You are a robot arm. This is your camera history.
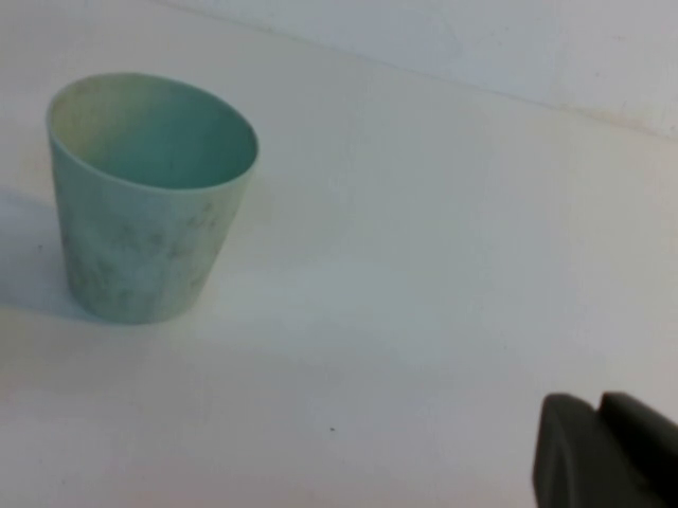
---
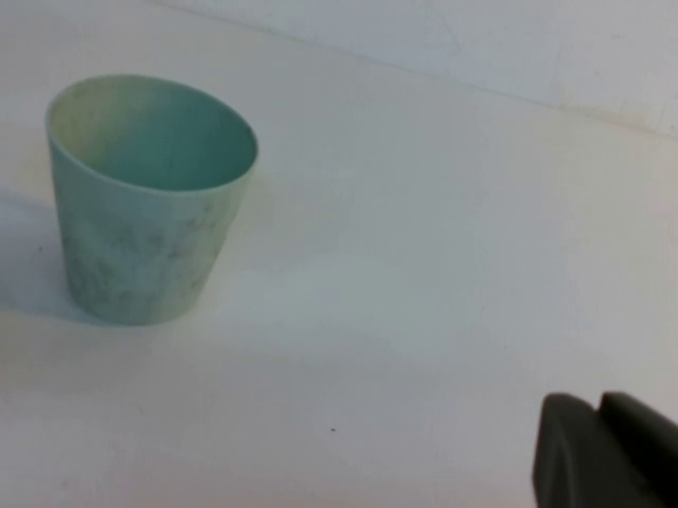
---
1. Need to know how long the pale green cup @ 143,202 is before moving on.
0.106m
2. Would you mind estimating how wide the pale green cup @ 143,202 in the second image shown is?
0.073m
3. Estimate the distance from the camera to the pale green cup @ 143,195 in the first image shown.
0.223m
